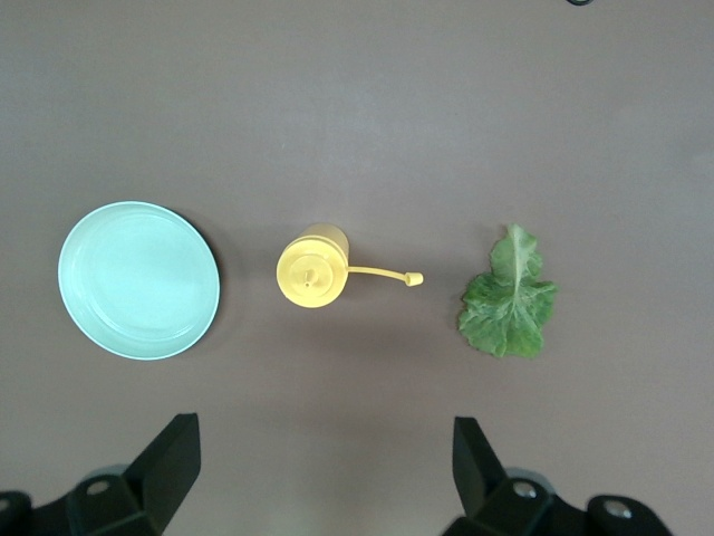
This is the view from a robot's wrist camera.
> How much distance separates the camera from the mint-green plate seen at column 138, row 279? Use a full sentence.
From the viewpoint of this photo, the mint-green plate seen at column 138, row 279 is 54.4cm away.
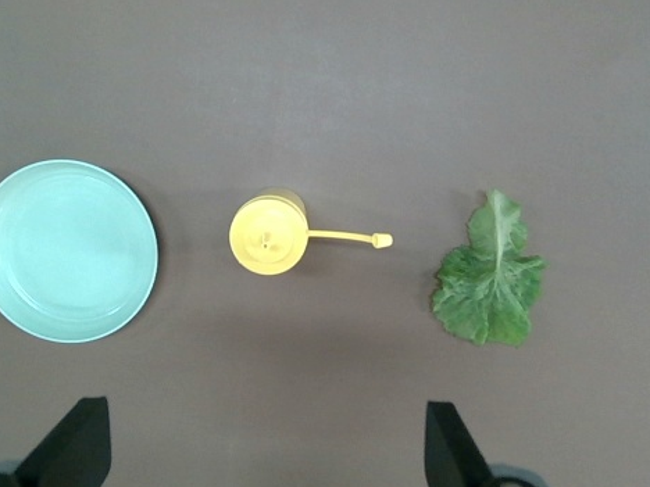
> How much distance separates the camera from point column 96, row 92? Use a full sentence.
From the viewpoint of this photo, point column 96, row 92 is 56.4cm away.
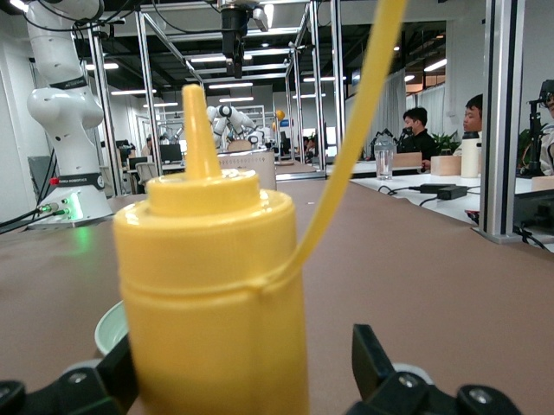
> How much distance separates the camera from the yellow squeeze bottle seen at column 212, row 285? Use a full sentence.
From the viewpoint of this photo, the yellow squeeze bottle seen at column 212, row 285 is 9.0cm away.
